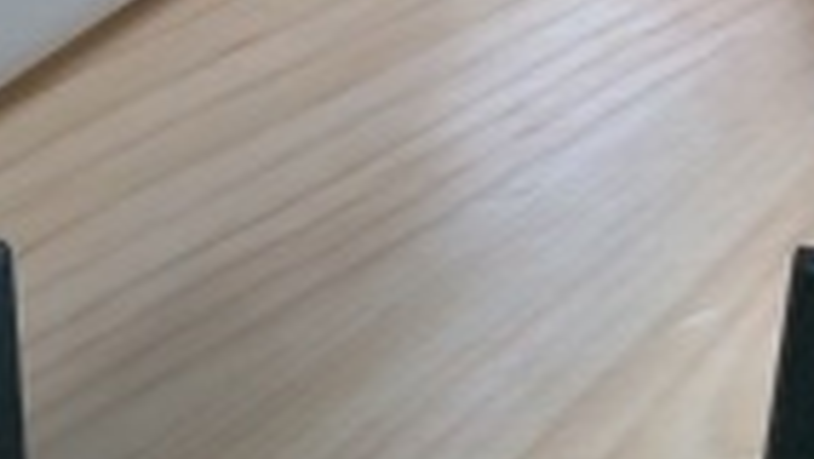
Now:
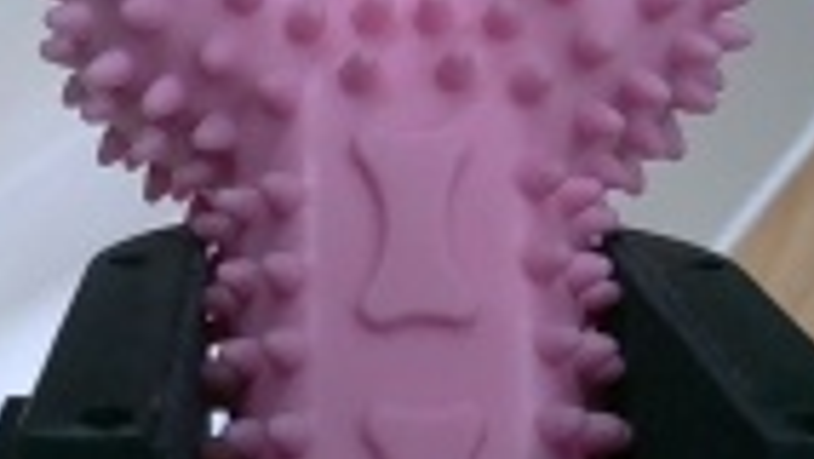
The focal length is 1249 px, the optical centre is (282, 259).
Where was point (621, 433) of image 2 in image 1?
on the gripper
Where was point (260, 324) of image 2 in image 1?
moved
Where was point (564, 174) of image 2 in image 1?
moved
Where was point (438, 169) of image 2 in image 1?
moved
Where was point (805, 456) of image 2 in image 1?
on the gripper
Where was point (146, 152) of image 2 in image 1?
moved
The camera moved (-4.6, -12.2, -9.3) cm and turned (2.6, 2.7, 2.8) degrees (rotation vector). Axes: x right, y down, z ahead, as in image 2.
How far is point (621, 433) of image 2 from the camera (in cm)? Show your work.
In image 1: it moves with the camera, so can't triangulate
Depth by eye ≈ 8.9 cm
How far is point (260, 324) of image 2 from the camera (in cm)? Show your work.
In image 1: it moved, so can't triangulate
Depth by eye ≈ 9.1 cm
